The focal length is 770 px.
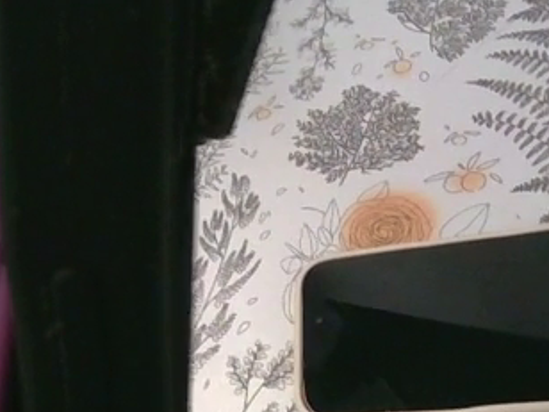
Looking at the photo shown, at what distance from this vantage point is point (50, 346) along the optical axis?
5.4 cm

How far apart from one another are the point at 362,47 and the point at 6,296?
366mm

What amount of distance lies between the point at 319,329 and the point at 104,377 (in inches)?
9.85

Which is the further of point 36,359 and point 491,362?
point 491,362

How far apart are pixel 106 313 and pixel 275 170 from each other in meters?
0.320

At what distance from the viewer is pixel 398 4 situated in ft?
1.368

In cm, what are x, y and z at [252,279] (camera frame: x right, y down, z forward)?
(-1.0, 3.3, 33.9)

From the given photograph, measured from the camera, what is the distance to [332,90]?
1.295 ft

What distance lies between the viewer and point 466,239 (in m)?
0.308

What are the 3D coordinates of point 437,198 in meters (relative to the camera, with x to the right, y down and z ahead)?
(0.070, -0.002, 0.338)

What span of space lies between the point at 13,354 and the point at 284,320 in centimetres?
26.8

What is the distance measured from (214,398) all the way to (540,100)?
19.5 centimetres

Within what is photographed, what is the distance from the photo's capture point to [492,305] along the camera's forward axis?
0.288 metres

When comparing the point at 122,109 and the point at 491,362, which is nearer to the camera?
the point at 122,109

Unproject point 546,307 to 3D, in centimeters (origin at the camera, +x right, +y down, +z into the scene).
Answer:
(9.8, 3.7, 28.2)

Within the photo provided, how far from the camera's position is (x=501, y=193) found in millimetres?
330

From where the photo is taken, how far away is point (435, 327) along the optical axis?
0.289 m

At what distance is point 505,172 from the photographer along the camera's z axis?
33.6 centimetres

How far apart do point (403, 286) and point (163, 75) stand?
263 millimetres

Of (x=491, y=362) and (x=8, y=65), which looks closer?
(x=8, y=65)

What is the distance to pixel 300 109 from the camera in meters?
0.392
